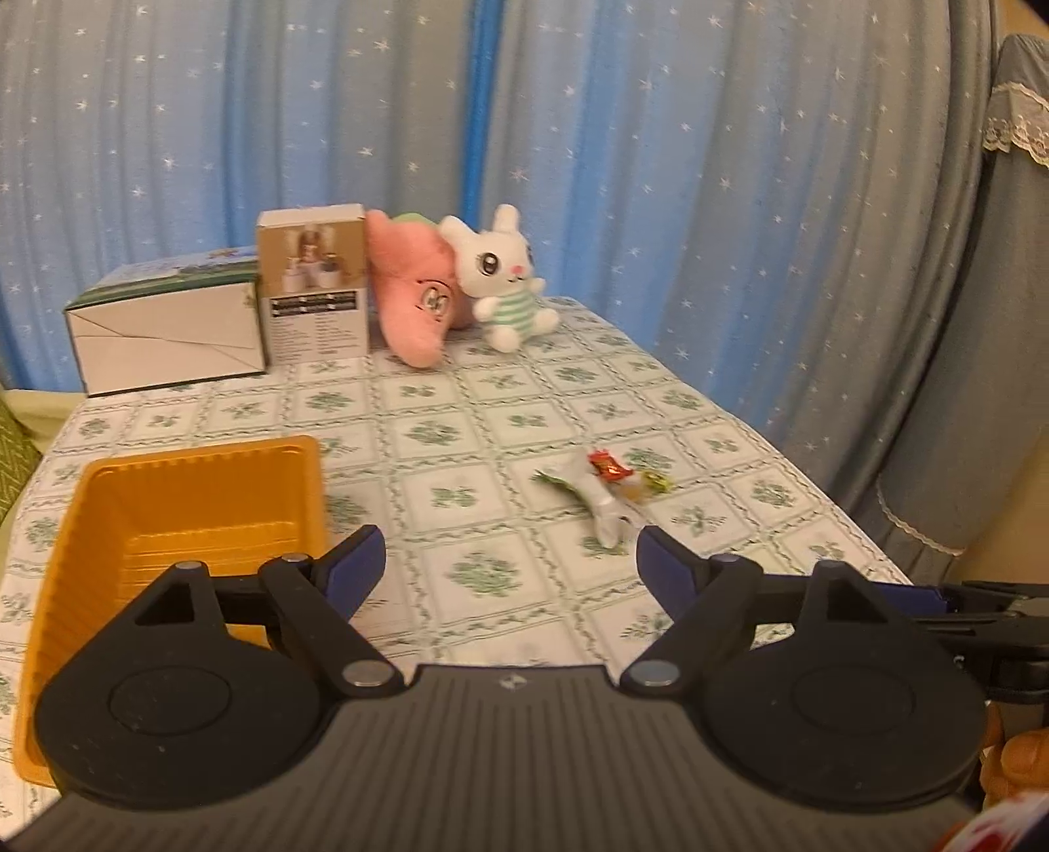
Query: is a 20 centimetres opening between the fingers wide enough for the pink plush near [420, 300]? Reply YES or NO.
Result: YES
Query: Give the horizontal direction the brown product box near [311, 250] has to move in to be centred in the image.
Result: Right
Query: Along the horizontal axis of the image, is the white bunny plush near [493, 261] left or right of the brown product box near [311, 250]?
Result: Right
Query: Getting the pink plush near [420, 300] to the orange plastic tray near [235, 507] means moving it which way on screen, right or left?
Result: Left
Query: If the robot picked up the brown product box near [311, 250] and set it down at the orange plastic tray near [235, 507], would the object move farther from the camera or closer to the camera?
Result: Closer
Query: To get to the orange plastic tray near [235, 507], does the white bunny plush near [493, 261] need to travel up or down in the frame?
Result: Down
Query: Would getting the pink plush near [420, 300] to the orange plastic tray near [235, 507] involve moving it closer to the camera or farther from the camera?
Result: Closer
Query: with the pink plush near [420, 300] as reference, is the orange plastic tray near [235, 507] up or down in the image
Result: Down
